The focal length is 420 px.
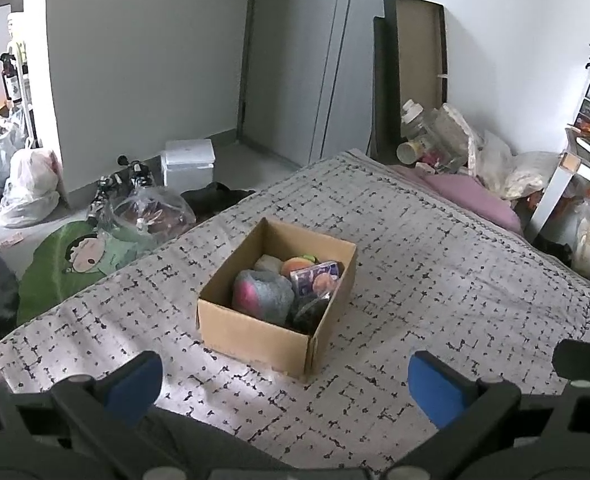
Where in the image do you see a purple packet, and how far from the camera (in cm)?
(319, 276), 57.6 cm

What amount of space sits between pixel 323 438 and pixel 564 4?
1221mm

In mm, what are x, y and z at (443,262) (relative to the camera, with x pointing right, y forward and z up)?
(265, 709, -39)

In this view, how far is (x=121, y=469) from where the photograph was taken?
2.28 inches

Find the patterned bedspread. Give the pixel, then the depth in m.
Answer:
[431, 276], 0.679 m

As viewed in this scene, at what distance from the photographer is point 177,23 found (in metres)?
1.358

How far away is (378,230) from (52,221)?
1.169 m

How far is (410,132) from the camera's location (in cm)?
104.8

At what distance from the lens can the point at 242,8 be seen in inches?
61.13

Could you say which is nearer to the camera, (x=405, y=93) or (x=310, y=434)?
(x=310, y=434)

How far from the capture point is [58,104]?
3.837 ft

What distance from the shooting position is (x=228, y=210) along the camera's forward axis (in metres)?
0.745

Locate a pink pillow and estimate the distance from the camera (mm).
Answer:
(475, 197), 900 mm

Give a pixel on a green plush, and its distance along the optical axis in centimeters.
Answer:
(80, 259), 119.8 centimeters

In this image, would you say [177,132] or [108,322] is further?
[177,132]

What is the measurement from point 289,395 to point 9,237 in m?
1.265

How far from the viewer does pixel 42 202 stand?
1.284m

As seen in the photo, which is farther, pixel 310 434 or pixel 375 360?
pixel 375 360

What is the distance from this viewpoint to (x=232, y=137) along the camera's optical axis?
6.283 ft

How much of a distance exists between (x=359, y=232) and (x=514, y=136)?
0.746m

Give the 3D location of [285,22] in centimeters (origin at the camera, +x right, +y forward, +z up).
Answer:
(-3.3, 150.9, 87.5)

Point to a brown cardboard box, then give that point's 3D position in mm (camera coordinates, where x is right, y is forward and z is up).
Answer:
(255, 334), at (-44, 459, -107)
